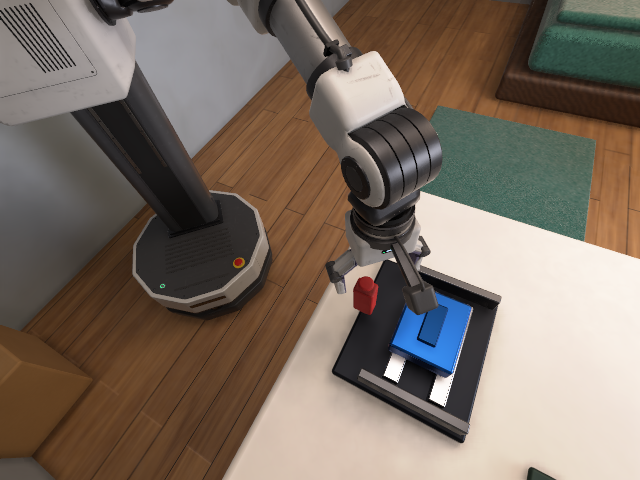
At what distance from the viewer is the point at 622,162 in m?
1.700

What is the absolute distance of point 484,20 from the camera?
2.636m

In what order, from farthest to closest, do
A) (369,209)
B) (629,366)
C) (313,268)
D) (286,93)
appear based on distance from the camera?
(286,93)
(313,268)
(629,366)
(369,209)

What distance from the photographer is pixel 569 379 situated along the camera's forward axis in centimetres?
52.0

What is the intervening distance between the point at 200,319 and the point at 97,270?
0.655m

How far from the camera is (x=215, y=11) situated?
177.5 centimetres

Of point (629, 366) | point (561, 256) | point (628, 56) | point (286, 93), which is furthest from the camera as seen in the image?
point (286, 93)

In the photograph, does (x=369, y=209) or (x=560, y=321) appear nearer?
(x=369, y=209)

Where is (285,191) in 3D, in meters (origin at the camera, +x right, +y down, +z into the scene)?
(-0.196, -0.275, 1.787)

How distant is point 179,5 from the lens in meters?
1.578

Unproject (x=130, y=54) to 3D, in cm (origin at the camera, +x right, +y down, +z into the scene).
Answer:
(-39.7, -38.8, 66.0)

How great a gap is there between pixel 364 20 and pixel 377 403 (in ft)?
10.516

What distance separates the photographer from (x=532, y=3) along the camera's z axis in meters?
2.373

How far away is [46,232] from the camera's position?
1408 millimetres

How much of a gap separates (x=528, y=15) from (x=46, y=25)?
9.539ft

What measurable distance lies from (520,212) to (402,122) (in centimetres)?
160.9

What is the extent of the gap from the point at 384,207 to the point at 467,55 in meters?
2.726

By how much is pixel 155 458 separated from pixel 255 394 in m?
0.402

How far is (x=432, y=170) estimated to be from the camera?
257 millimetres

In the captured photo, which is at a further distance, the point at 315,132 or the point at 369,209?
the point at 315,132

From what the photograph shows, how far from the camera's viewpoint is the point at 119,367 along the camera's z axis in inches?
52.30

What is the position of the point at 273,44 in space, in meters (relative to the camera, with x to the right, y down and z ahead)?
(-0.340, -1.431, 2.309)

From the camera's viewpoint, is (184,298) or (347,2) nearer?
(184,298)
